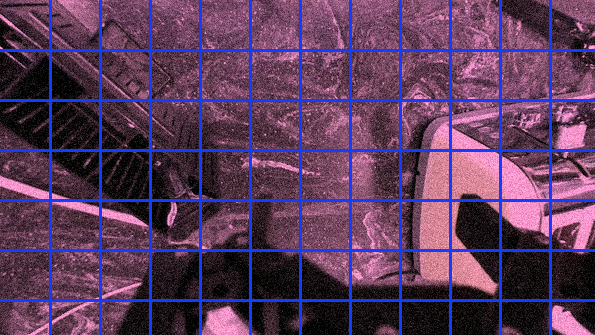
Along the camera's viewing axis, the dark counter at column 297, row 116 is 40.0 cm out.
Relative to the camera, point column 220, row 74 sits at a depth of 35.9 cm.
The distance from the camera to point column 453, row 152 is 39.6 cm.
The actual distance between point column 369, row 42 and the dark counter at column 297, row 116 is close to 11.6 cm.
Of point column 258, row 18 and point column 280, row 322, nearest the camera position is point column 280, row 322.
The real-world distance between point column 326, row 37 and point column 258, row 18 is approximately 7.6 cm.
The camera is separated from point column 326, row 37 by 37.1 cm.
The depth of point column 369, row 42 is 38.5 cm.
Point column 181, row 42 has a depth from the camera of 33.8 cm.
